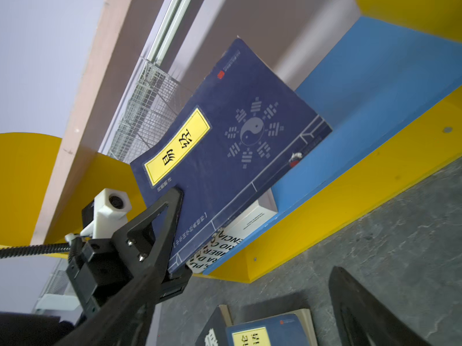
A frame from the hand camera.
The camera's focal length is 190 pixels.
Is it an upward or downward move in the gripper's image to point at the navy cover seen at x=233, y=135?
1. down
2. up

2

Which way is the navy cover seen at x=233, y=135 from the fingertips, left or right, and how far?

0.7 cm to the left

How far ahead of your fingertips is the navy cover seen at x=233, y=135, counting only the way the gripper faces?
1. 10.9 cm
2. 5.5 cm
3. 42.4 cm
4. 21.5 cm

1

